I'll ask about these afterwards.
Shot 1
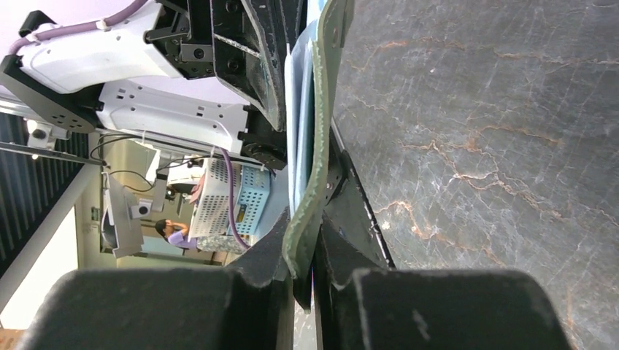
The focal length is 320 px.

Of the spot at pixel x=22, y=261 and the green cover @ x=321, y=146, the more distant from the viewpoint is the spot at pixel x=22, y=261.
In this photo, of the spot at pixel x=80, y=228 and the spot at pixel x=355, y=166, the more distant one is the spot at pixel x=80, y=228.
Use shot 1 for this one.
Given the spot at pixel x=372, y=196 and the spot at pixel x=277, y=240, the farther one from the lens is the spot at pixel x=372, y=196.
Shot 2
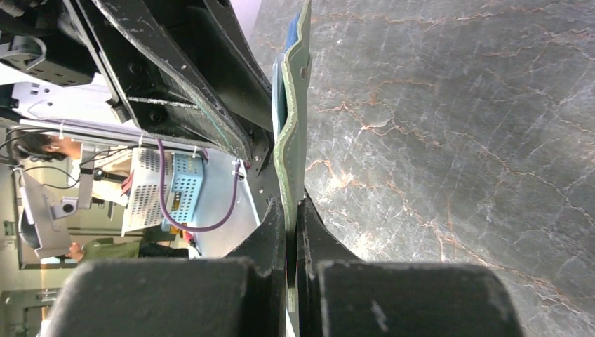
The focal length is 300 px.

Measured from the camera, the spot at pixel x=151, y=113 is 177 millimeters away.
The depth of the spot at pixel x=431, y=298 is 31 millimeters.
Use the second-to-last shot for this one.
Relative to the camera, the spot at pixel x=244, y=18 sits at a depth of 163 millimeters.
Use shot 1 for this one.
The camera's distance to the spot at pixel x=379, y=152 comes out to 389 millimeters.
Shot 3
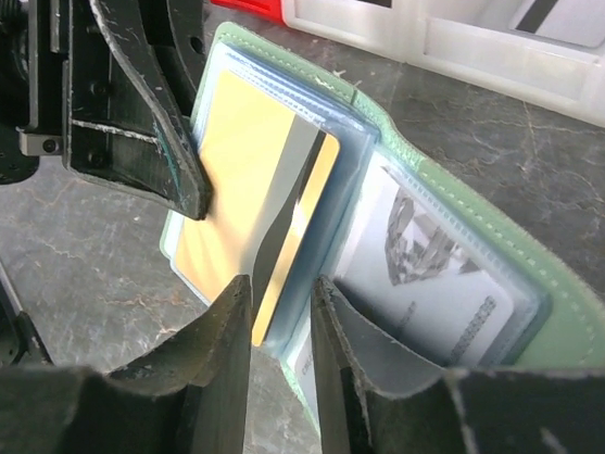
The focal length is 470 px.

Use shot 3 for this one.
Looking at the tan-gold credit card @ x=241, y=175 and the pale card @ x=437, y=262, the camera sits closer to the pale card.
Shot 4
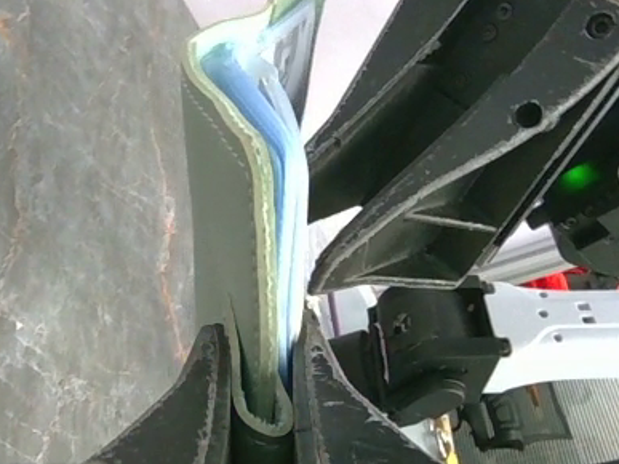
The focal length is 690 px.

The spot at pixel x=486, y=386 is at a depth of 469 millimeters.
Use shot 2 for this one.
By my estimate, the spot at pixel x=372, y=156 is 277 millimeters from the camera.
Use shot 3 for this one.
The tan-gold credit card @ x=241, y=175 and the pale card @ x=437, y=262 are 74 millimeters apart.
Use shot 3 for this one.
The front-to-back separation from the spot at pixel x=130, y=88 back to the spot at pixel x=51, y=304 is 280 millimeters.
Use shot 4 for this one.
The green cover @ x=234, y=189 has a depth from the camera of 110 millimeters.
